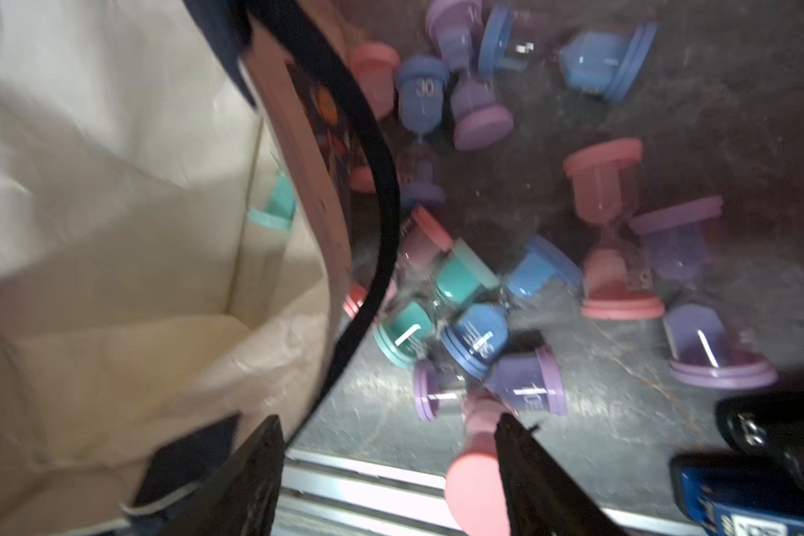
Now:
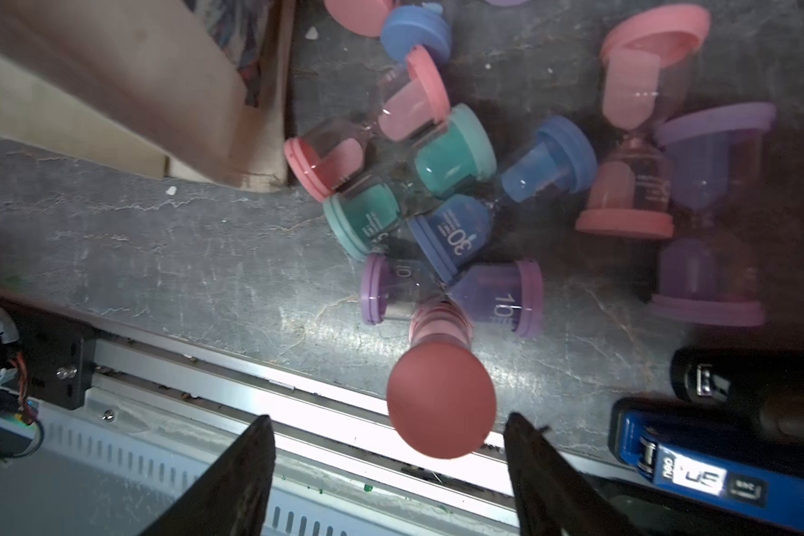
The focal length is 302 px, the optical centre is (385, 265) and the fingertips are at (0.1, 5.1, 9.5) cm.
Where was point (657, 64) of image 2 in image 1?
[610, 182]
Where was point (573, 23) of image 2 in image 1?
[537, 147]
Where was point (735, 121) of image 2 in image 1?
[689, 215]
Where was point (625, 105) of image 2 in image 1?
[594, 212]
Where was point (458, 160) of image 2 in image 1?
[465, 280]
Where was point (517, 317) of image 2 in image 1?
[545, 401]
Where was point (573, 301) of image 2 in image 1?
[601, 370]
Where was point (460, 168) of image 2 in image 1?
[468, 285]
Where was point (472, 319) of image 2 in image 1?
[510, 405]
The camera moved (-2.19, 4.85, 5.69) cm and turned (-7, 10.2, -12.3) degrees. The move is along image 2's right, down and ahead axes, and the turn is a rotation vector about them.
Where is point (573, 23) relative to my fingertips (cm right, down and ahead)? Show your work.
Match in image 1: (537, 147)
Lens distortion: small
Corrected for the turn = (537, 147) rotated by (7, -10.2, 12.3) degrees = (505, 143)
Parallax in y = 143 - 23 = 120 px
Pixels from centre = 143 - 265 = -122 px
Depth = (focal length * move down - pixels from centre * move ahead) / parallax = (302 * 4.85 - (-122) * 5.69) / 120 = (1464.7 - (-694.18)) / 120 = 2158.88 / 120 = 18.0 cm
Right of the camera ~ 11.3 cm
Down from the camera ~ -13.5 cm
From the fingertips = (right, down, depth) - fingertips = (11.3, -13.5, 18.0) - (0.1, 5.1, 9.5) = (11.2, -18.6, 8.5) cm
Between the fingers? no
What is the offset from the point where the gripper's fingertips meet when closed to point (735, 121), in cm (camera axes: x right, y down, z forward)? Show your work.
Match in image 1: (689, 215)
Lens distortion: small
Corrected for the turn = (689, 215) rotated by (7, -10.2, 12.3) degrees = (606, 239)
Parallax in x = 606 - 735 = -129 px
Pixels from centre = 606 - 385 = 221 px
Depth = (focal length * move right - pixels from centre * move ahead) / parallax = (302 * (-2.19) - 221 * 5.69) / (-129) = (-661.38 - 1257.49) / (-129) = -1918.87 / (-129) = 14.9 cm
Right of the camera ~ 17.3 cm
Down from the camera ~ -6.6 cm
From the fingertips = (right, down, depth) - fingertips = (17.3, -6.6, 14.9) - (0.1, 5.1, 9.5) = (17.2, -11.7, 5.4) cm
Between the fingers? no
